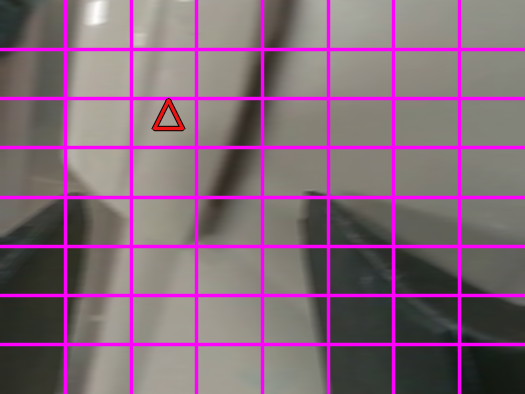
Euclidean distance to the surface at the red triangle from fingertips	1.0 inches.
